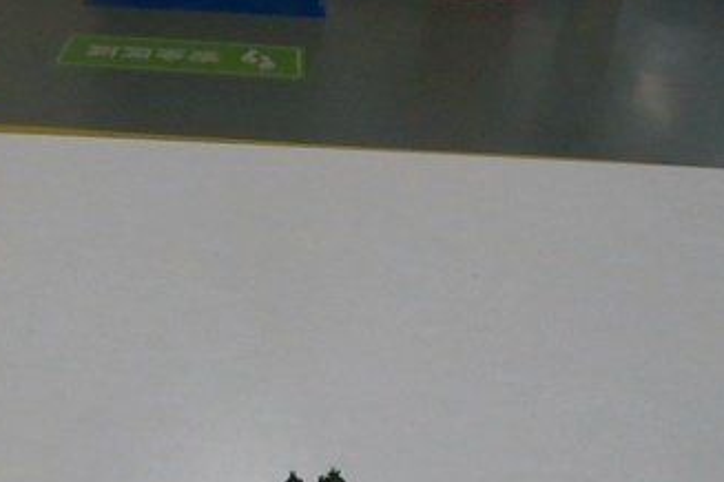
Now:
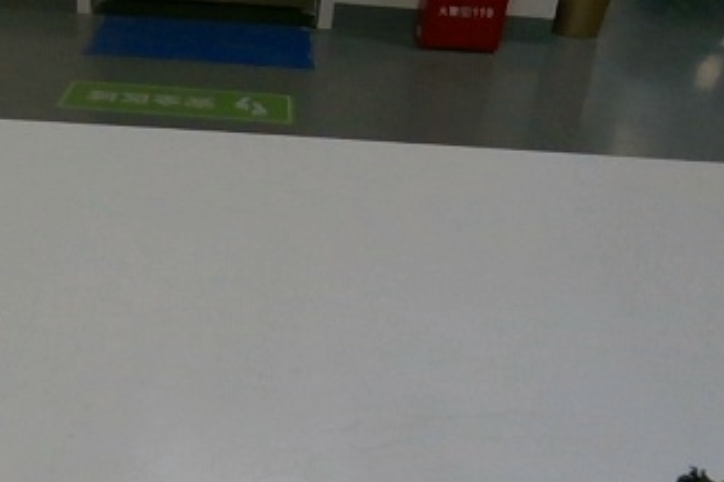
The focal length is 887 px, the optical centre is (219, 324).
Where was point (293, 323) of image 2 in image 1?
[254, 414]
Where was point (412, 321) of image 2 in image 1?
[399, 407]
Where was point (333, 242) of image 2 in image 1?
[311, 290]
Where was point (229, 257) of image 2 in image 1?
[186, 315]
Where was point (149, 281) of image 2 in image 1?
[88, 354]
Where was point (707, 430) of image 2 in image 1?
out of view
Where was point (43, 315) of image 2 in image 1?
out of view
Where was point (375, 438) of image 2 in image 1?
out of view
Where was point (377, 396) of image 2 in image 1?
out of view
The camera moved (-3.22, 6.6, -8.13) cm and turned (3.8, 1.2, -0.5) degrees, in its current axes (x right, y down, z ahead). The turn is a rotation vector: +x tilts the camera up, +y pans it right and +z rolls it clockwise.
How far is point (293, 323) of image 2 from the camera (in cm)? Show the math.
Same point in image 1: (254, 414)
Lens distortion: small
Corrected for the turn = (254, 414) rotated by (-3.8, -1.2, 0.5) degrees = (235, 474)
Parallax in y = 474 - 323 = 151 px
Pixels from centre = 474 - 324 = 150 px
Depth = (focal length * move down - pixels from centre * move ahead) / parallax = (887 * 6.6 - 150 * (-8.13)) / 151 = (5854.2 - (-1219.5)) / 151 = 7073.7 / 151 = 46.8 cm
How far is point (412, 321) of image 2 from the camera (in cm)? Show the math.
Same point in image 1: (399, 407)
Lens distortion: small
Corrected for the turn = (399, 407) rotated by (-3.8, -1.2, 0.5) degrees = (380, 468)
Parallax in y = 468 - 321 = 147 px
Pixels from centre = 468 - 324 = 144 px
Depth = (focal length * move down - pixels from centre * move ahead) / parallax = (887 * 6.6 - 144 * (-8.13)) / 147 = (5854.2 - (-1170.72)) / 147 = 7024.92 / 147 = 47.8 cm
